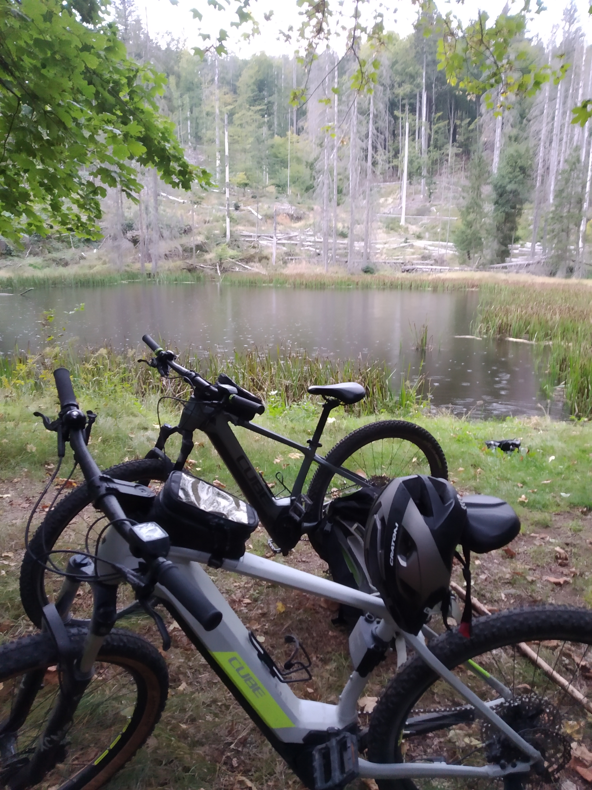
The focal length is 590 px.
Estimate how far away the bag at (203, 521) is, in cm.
114.1
